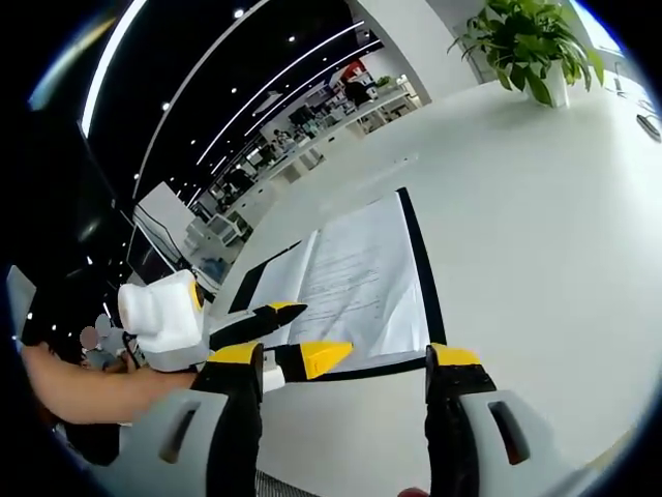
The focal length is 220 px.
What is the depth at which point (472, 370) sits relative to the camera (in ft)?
0.23

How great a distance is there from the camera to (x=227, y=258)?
3.49m

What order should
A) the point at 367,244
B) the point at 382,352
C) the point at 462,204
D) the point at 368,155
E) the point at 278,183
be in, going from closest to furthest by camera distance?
1. the point at 382,352
2. the point at 462,204
3. the point at 367,244
4. the point at 368,155
5. the point at 278,183

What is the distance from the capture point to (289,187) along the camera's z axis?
44.68 inches

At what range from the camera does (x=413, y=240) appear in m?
0.28

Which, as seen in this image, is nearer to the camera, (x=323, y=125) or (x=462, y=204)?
(x=462, y=204)

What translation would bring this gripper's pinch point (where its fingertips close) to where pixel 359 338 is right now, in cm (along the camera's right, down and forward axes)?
(1.6, 2.5, 8.6)

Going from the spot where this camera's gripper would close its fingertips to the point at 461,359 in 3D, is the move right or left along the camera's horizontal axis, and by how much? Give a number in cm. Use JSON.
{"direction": "right", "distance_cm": 5.0}

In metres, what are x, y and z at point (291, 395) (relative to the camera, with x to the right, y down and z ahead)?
(-0.059, 0.171, 0.218)

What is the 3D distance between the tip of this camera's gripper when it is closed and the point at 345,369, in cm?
9.4

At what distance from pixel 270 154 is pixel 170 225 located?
3.08 meters

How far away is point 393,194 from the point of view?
1.273 feet

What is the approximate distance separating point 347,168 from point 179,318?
70.1 centimetres

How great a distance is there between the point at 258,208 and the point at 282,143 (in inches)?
127.67

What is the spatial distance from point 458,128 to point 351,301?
0.51 m

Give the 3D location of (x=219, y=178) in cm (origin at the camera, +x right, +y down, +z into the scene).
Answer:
(-306.0, -190.0, 472.3)

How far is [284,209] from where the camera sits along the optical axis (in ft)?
2.76

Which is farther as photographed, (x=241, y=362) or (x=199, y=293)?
(x=199, y=293)

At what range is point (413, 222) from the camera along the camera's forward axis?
0.995 feet

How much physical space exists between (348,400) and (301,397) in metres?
0.06

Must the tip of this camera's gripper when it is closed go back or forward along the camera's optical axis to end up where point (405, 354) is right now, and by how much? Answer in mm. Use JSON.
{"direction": "forward", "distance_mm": 46}

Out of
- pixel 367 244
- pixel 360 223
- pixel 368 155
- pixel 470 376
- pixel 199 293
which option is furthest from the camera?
pixel 368 155

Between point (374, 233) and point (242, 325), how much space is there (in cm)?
22.8

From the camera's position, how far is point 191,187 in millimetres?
4511

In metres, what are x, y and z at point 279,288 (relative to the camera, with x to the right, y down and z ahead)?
(-0.114, 0.067, 0.401)

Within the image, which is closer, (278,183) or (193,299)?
(193,299)

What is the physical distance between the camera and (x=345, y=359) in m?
0.20
